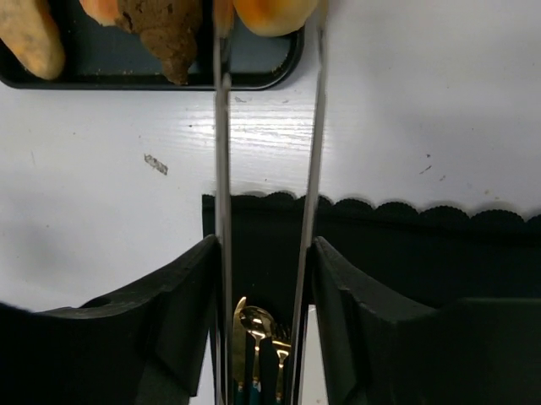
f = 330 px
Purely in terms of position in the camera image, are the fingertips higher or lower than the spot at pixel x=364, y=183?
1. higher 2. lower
2
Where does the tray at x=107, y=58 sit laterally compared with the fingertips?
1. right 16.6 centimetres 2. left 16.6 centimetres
2
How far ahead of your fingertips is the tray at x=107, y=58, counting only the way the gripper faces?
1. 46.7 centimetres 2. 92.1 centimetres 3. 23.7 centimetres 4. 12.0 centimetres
3
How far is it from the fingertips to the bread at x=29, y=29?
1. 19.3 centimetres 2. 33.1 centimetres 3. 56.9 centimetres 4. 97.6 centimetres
2
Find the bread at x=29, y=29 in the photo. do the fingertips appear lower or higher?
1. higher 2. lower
2
